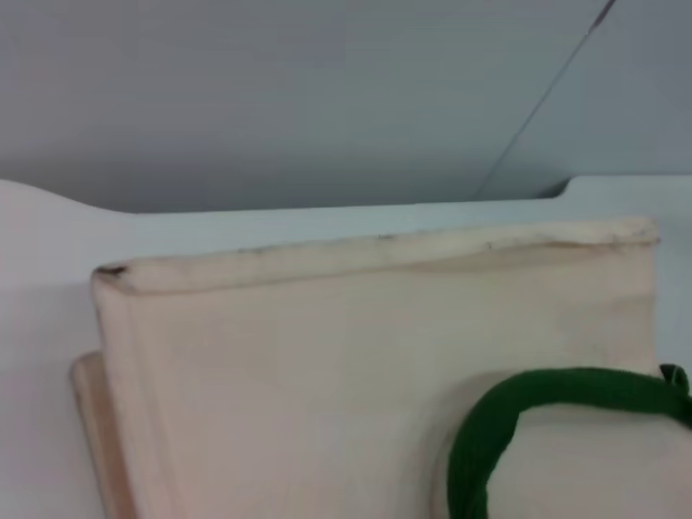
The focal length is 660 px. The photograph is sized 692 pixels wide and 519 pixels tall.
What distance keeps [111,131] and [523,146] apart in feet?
0.857

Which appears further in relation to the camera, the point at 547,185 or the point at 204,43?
the point at 547,185

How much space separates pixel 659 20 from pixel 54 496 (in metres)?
0.404

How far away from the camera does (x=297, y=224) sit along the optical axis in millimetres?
363

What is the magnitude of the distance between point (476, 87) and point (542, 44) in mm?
41

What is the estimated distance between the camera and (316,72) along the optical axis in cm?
33.0

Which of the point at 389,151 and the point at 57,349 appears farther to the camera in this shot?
the point at 389,151

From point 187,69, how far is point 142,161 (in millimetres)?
62

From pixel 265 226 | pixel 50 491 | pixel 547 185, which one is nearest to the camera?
pixel 50 491

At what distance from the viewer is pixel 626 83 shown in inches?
16.82

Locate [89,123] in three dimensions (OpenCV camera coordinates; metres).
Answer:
(-0.118, -0.065, 0.313)

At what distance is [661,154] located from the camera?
517mm

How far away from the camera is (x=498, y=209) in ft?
1.421

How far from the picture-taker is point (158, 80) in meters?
0.304

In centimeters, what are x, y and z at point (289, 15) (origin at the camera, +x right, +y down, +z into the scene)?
(-2.2, -11.2, 29.9)

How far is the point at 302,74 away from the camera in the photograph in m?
0.328

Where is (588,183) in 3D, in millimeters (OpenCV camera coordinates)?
(186, -59, 494)

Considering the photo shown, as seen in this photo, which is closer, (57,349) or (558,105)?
(57,349)

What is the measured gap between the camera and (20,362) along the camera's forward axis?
0.280m

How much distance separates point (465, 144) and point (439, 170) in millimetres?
25

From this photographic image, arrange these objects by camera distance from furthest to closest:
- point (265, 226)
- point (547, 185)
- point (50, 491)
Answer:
1. point (547, 185)
2. point (265, 226)
3. point (50, 491)

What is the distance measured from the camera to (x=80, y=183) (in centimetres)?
34.2

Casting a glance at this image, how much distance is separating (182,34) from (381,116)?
124mm
